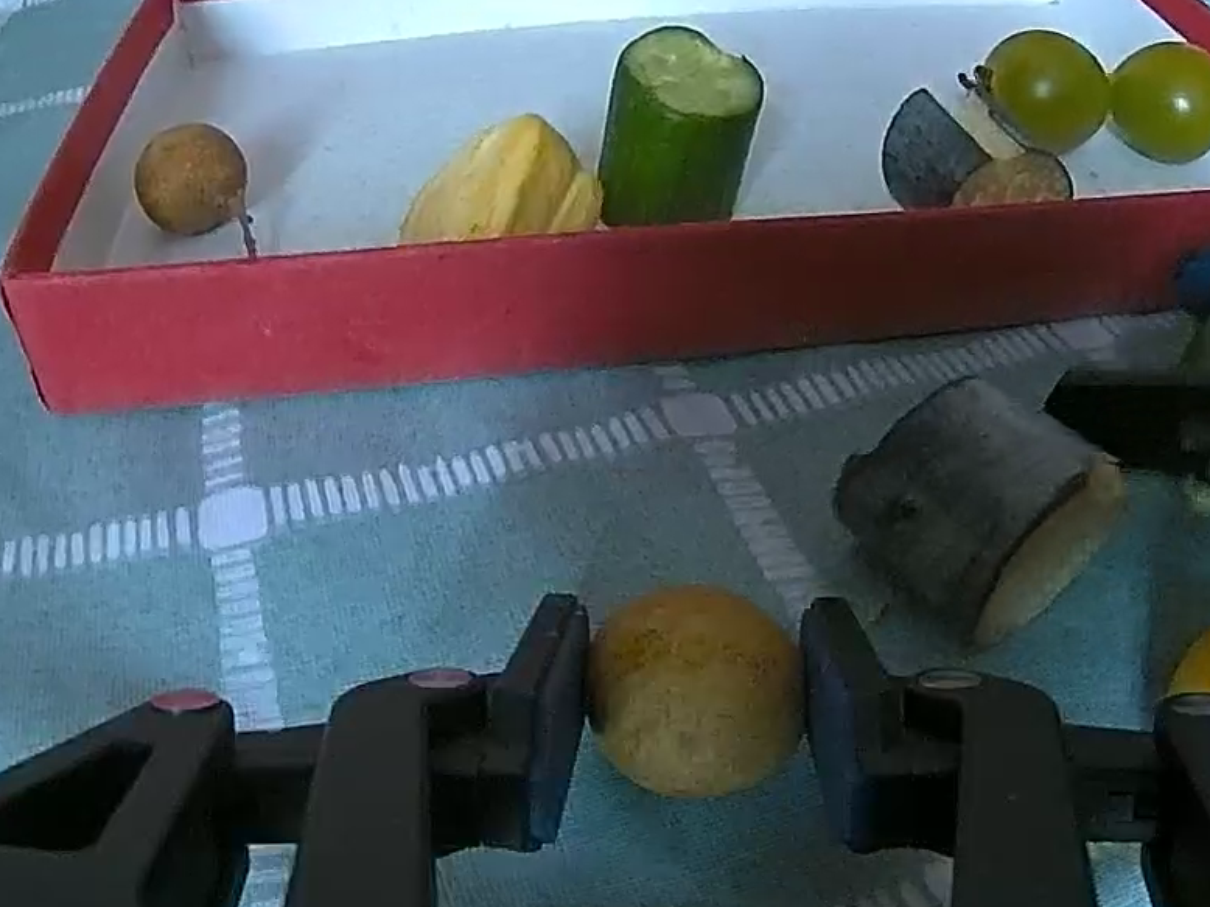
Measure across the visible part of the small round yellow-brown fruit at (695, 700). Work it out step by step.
True size ≈ 2.7 cm
Edge pixels: (689, 586), (702, 799)
Size in the image = √((702 − 689)² + (799 − 586)²) = 213 px
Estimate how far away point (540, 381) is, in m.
0.228
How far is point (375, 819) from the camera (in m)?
0.076
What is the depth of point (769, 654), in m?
0.136
